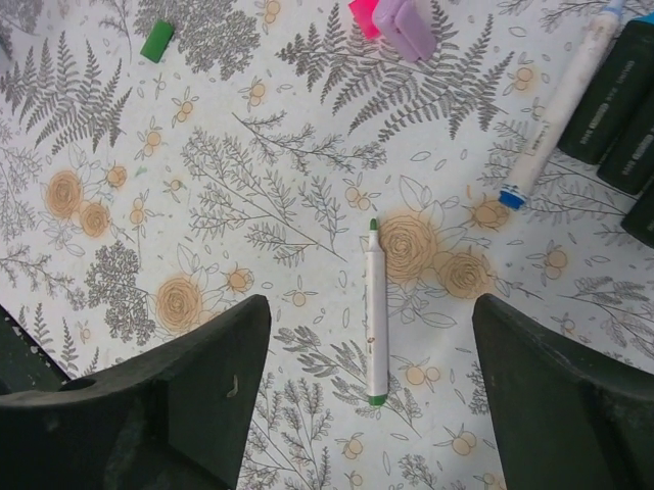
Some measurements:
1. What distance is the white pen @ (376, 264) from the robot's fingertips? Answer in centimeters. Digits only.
11.9
